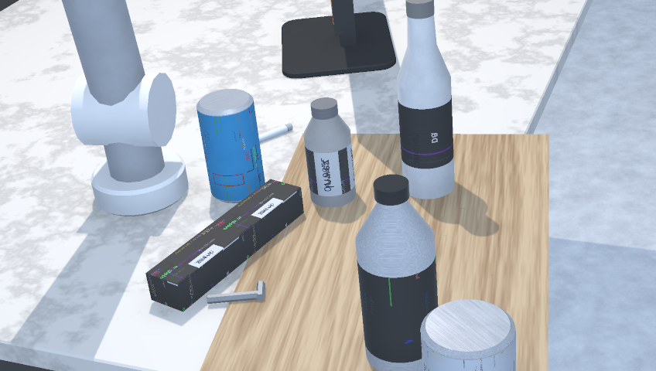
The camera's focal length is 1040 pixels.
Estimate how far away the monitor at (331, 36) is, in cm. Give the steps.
Physical span ~ 16.9 cm
Edge pixels: (281, 42), (389, 31)
Span in the image = sqrt((389 - 281)**2 + (42 - 31)**2) = 109 px
Distance = focal length * physical span / span in the image = 1040 * 16.9 / 109 = 161.2 cm
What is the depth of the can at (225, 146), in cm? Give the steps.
Physical span ~ 6.4 cm
Edge pixels: (203, 150), (258, 141)
Span in the image = sqrt((258 - 203)**2 + (150 - 141)**2) = 56 px
Distance = focal length * physical span / span in the image = 1040 * 6.4 / 56 = 118.9 cm
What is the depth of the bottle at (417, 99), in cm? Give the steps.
Physical span ~ 5.9 cm
Edge pixels: (397, 100), (451, 98)
Span in the image = sqrt((451 - 397)**2 + (100 - 98)**2) = 54 px
Distance = focal length * physical span / span in the image = 1040 * 5.9 / 54 = 113.6 cm
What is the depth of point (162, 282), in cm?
104.4
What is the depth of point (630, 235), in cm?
254.2
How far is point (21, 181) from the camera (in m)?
1.329
